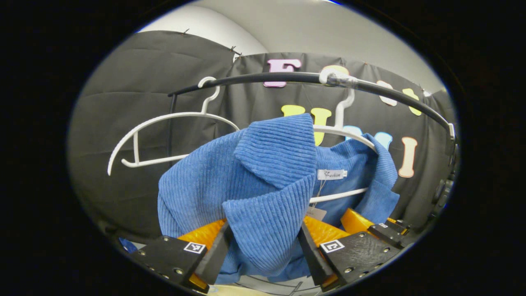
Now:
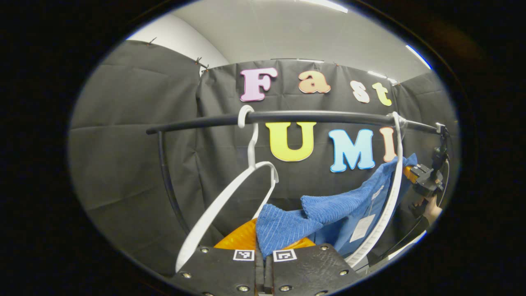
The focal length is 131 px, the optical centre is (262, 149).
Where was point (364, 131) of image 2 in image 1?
[383, 134]
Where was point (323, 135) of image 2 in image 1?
hidden
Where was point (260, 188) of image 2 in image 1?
hidden
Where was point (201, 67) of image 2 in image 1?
[235, 54]
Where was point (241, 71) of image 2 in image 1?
[268, 60]
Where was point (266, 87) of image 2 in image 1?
hidden
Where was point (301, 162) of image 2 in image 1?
hidden
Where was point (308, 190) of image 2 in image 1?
hidden
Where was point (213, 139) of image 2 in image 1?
[232, 116]
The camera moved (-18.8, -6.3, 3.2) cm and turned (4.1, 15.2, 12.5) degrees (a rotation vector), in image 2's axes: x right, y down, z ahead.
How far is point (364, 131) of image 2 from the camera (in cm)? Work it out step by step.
Match in image 1: (383, 134)
Lens distortion: too large to triangulate
Depth by eye: about 69.6 cm
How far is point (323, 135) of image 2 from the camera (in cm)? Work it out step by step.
Match in image 1: hidden, so can't triangulate
Depth by eye: about 77.5 cm
